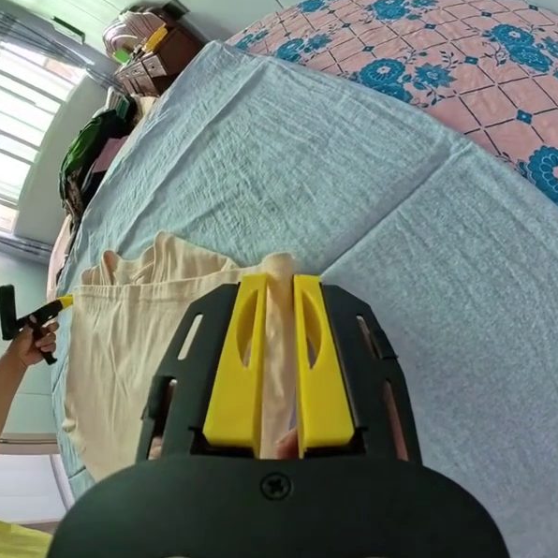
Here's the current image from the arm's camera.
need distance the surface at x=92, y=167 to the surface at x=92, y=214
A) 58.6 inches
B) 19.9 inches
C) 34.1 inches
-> C
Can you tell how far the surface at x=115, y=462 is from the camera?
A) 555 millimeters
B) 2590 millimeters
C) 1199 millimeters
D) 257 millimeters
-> D
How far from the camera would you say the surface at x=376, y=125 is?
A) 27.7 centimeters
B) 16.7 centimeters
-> B
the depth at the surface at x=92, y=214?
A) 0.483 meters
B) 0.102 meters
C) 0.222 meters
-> A
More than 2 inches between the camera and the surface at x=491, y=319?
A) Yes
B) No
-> A
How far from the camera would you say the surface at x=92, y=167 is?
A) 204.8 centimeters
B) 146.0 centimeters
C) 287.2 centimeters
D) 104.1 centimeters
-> D
